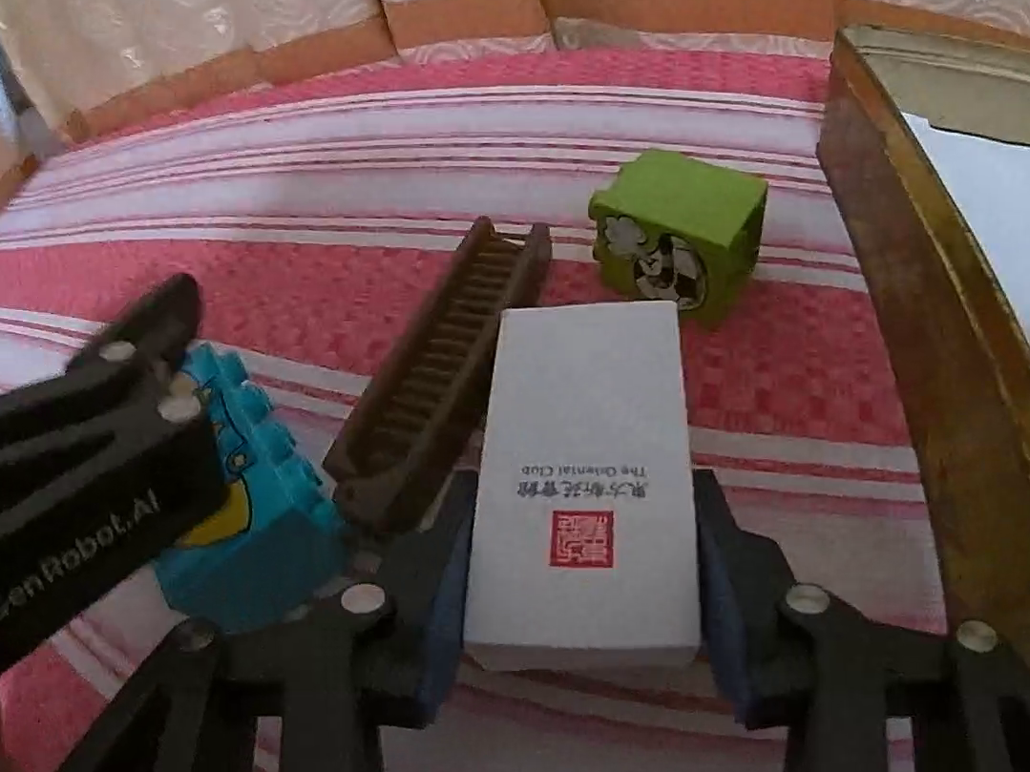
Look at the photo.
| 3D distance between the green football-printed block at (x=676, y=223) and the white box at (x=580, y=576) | 8.9 centimetres |
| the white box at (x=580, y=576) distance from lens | 9.4 centimetres |
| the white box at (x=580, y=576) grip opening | 4.0 centimetres |
